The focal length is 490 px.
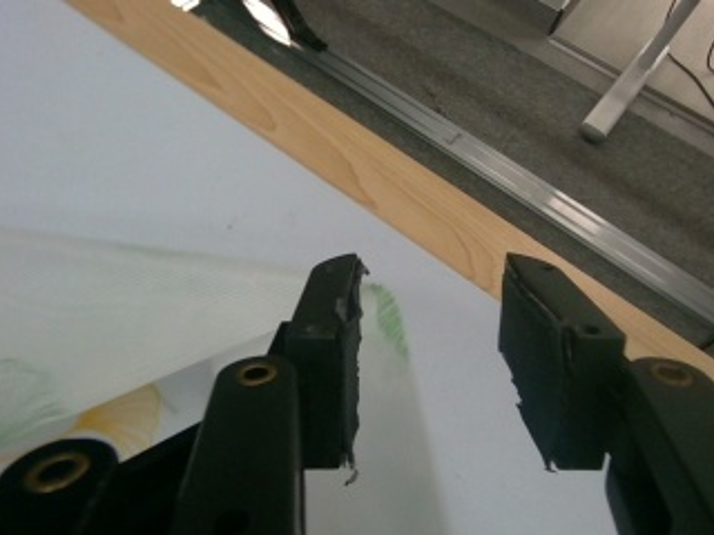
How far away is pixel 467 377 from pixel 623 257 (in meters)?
0.992

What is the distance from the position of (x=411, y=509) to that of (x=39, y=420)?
15.6cm

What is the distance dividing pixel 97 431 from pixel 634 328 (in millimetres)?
273

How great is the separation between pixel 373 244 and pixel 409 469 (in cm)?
11.2

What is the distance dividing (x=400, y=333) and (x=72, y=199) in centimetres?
17.6

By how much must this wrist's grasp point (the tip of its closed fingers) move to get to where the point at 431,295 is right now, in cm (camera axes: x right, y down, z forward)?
(2.2, 0.8, 13.4)

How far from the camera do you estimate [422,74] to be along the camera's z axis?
4.138ft

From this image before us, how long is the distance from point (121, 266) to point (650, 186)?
1.263 meters

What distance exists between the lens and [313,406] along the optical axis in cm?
7.8

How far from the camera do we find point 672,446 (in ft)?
0.178

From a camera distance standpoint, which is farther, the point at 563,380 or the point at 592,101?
the point at 592,101

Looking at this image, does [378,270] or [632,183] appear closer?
[378,270]

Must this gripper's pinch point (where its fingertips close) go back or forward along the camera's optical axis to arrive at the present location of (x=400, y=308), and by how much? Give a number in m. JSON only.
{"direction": "forward", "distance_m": 0.129}

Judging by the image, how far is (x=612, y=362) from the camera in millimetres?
71

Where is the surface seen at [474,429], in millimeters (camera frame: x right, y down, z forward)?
(54, 74, 217)

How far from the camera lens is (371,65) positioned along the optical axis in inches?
49.53

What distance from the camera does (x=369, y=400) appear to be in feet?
0.719

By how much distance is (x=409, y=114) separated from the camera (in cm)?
119.1

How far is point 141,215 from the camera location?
251 mm

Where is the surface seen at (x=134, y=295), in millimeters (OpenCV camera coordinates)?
(-102, 13, 232)

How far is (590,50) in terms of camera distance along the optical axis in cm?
138.3

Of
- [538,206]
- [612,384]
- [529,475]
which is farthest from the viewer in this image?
[538,206]

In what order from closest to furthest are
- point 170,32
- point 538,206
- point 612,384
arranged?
point 612,384
point 170,32
point 538,206

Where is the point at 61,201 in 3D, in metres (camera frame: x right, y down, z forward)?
(-0.146, -0.033, 0.250)

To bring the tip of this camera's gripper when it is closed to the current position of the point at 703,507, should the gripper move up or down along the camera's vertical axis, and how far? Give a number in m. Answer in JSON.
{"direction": "down", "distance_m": 0.018}

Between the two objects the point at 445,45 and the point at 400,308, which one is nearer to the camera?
the point at 400,308

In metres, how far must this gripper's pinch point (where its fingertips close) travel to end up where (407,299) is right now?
0.132
